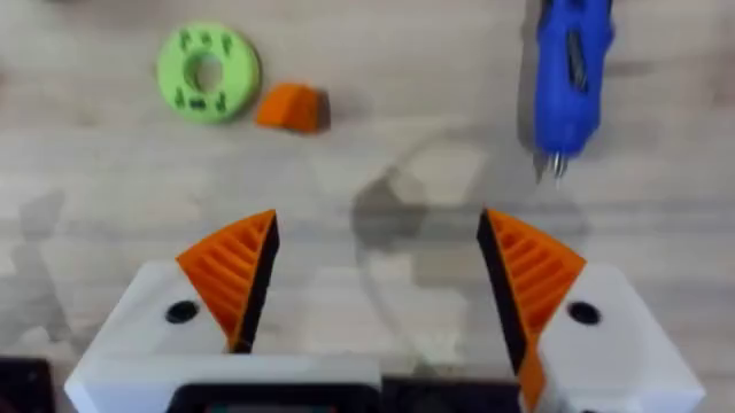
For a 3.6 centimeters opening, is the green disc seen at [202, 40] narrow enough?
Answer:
No
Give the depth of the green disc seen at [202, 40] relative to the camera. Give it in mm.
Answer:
367
